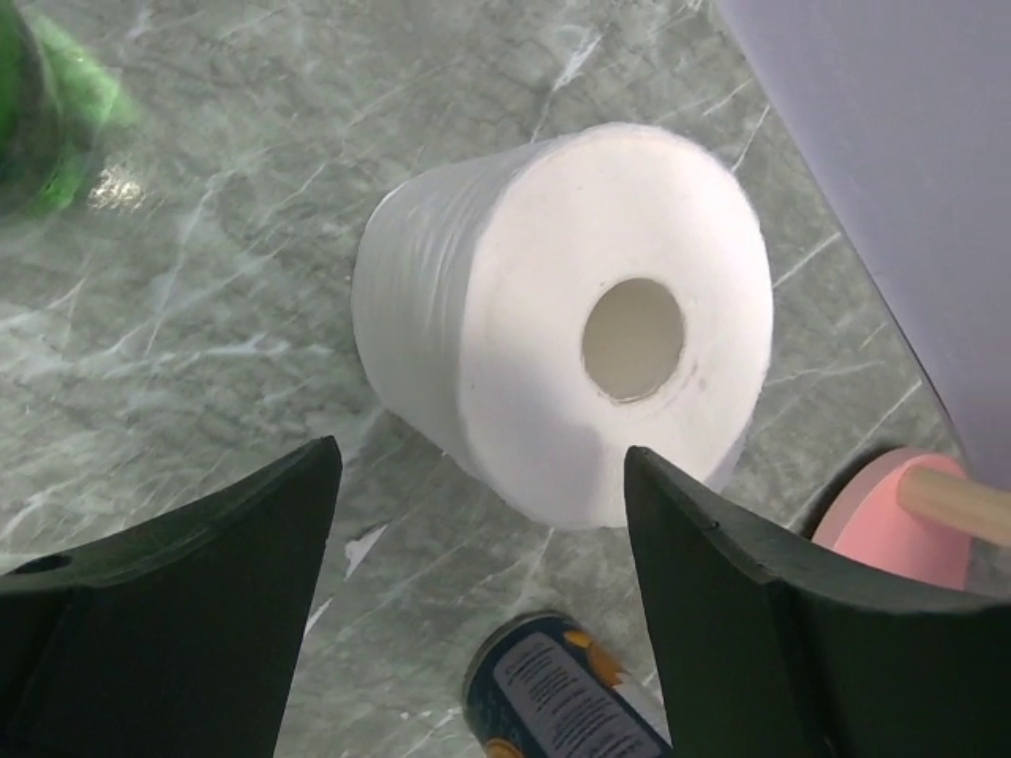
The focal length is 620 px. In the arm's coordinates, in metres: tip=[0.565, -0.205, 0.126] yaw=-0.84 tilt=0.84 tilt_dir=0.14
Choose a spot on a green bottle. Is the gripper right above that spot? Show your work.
Green bottle: pixel (40, 157)
Going straight down, the gripper lands at: (468, 450)
Error right in the image ~ -0.083 m
Error up in the image ~ 0.069 m
Image right, in the arm's axes = (cos(yaw), sin(yaw)) = (cos(-0.84), sin(-0.84)) = (0.667, -0.745)
Image up, in the arm's axes = (-sin(yaw), cos(yaw)) = (0.745, 0.667)
Move = error right * image right + error up * image up = -0.083 * (0.667, -0.745) + 0.069 * (0.745, 0.667) = (-0.004, 0.108) m
Target = tip + move = (0.565, -0.205) + (-0.004, 0.108) = (0.561, -0.097) m
Length of the move = sqrt((-0.004)**2 + 0.108**2) = 0.108 m
Lined up (within 0.02 m)? 0.108 >= 0.02, so no
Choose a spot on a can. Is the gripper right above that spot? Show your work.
Can: pixel (545, 694)
Going straight down, the gripper lands at: (468, 450)
Error right in the image ~ 0.064 m
Error up in the image ~ -0.132 m
Image right, in the arm's axes = (cos(yaw), sin(yaw)) = (cos(-0.84), sin(-0.84)) = (0.667, -0.745)
Image up, in the arm's axes = (-sin(yaw), cos(yaw)) = (0.745, 0.667)
Move = error right * image right + error up * image up = 0.064 * (0.667, -0.745) + (-0.132) * (0.745, 0.667) = (-0.056, -0.136) m
Target = tip + move = (0.565, -0.205) + (-0.056, -0.136) = (0.509, -0.341) m
Length of the move = sqrt((-0.056)**2 + (-0.136)**2) = 0.147 m
Lined up (within 0.02 m)? 0.147 >= 0.02, so no
